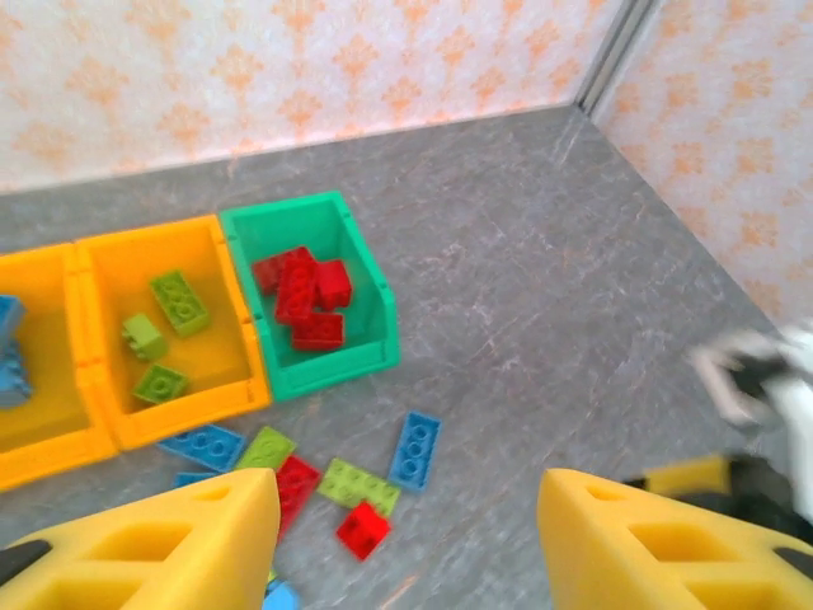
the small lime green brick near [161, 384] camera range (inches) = 16.9
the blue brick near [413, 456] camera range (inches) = 16.9
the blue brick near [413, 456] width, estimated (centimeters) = 3.2
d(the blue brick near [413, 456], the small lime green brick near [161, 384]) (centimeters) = 22.6
